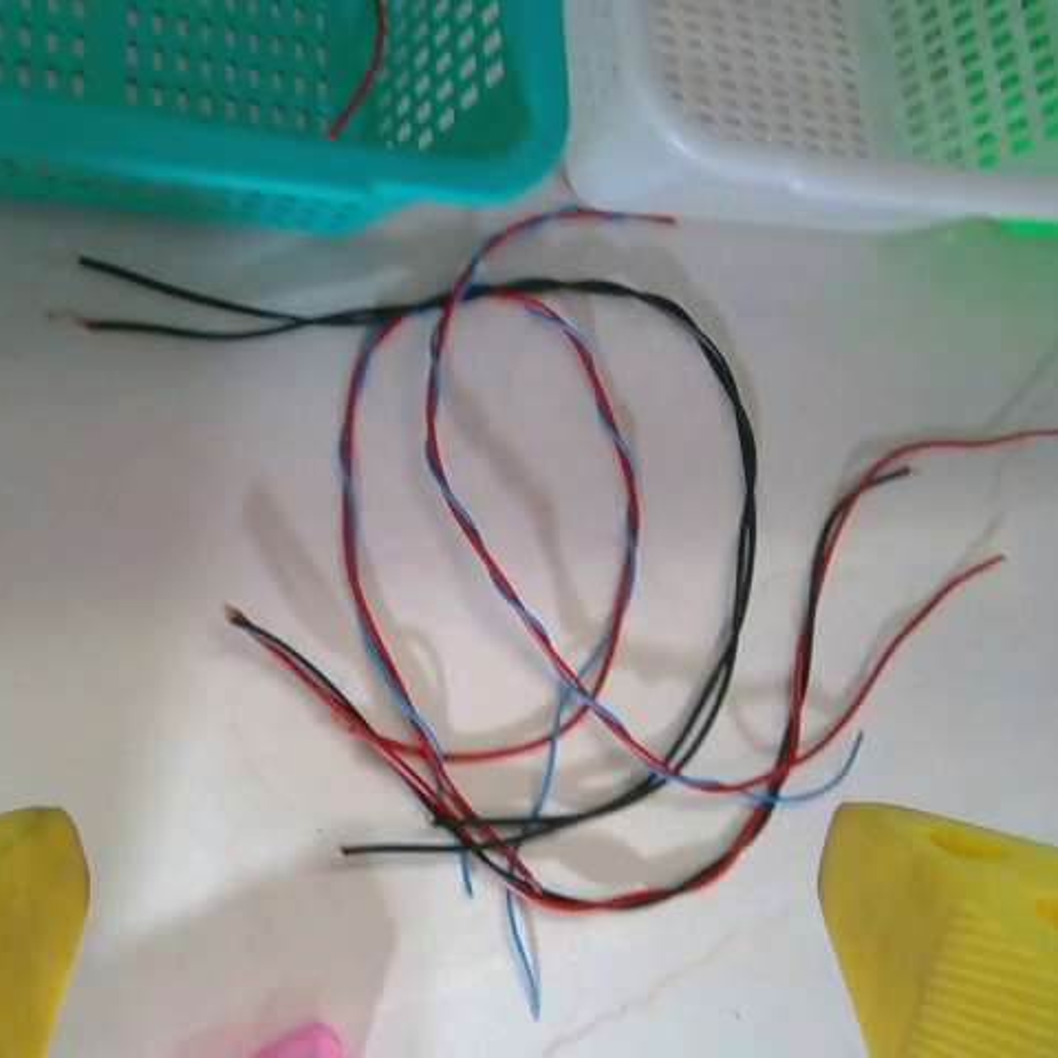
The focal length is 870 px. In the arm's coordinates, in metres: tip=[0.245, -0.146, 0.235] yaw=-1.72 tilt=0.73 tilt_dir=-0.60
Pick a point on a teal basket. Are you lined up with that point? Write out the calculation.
Teal basket: pixel (124, 137)
Going straight down, the gripper lands at: (216, 745)
Error right in the image ≈ -0.041 m
Error up in the image ≈ 0.152 m
Image right, in the arm's axes = (cos(yaw), sin(yaw)) = (cos(-1.72), sin(-1.72)) = (-0.149, -0.989)
Image up, in the arm's axes = (-sin(yaw), cos(yaw)) = (0.989, -0.149)
Move = error right * image right + error up * image up = -0.041 * (-0.149, -0.989) + 0.152 * (0.989, -0.149) = (0.156, 0.018) m
Goal = tip + move = (0.245, -0.146) + (0.156, 0.018) = (0.401, -0.128) m
Length of the move = sqrt(0.156^2 + 0.018^2) = 0.157 m
Lined up (within 0.02 m)? 0.157 >= 0.02, so no
